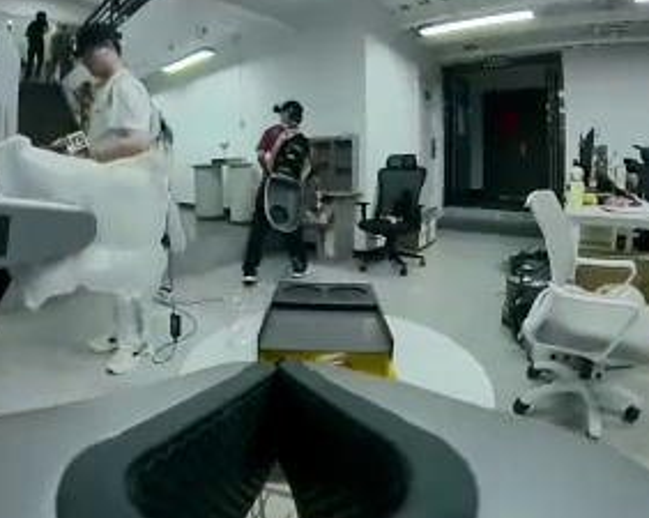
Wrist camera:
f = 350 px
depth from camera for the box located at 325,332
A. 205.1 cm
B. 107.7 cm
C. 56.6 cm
C. 56.6 cm
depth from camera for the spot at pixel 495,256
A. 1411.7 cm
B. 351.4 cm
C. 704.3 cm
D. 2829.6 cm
B. 351.4 cm
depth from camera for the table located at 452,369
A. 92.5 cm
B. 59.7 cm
B. 59.7 cm
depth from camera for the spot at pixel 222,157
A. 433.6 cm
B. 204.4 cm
A. 433.6 cm
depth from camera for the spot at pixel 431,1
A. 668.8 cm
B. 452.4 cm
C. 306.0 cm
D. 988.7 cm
C. 306.0 cm
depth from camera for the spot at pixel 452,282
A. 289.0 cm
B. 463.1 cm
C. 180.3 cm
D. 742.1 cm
A. 289.0 cm
